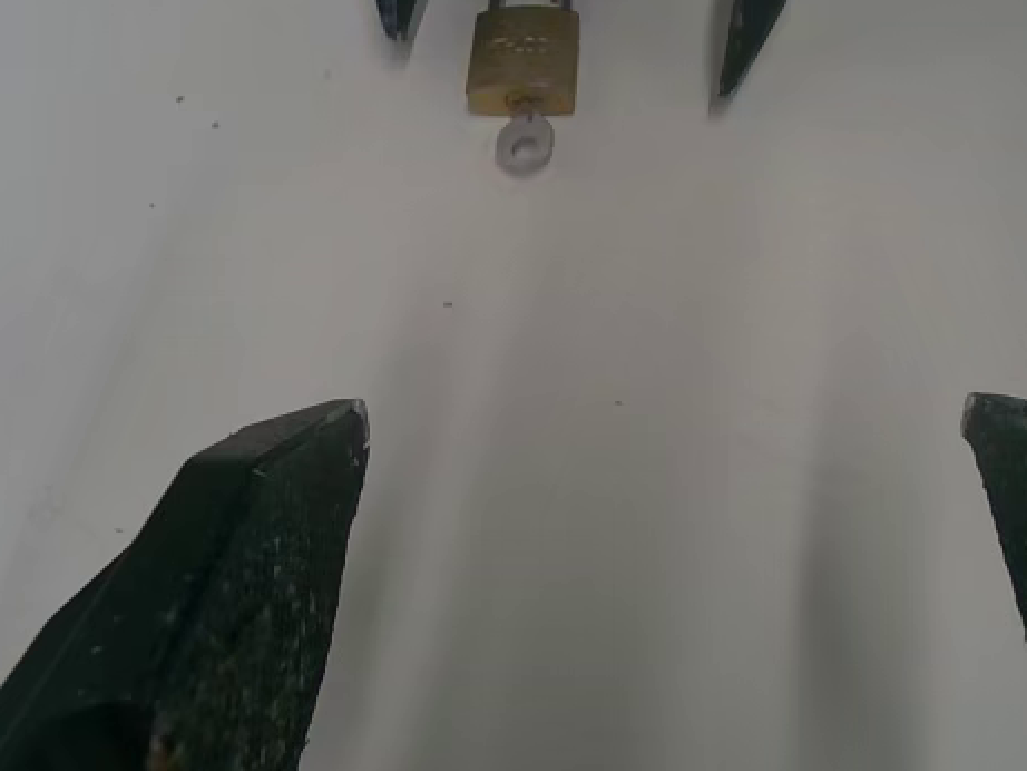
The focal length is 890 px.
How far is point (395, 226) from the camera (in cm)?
17.8
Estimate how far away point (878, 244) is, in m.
0.172
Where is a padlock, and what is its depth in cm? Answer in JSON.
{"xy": [522, 74], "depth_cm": 18.2}
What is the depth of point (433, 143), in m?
0.186
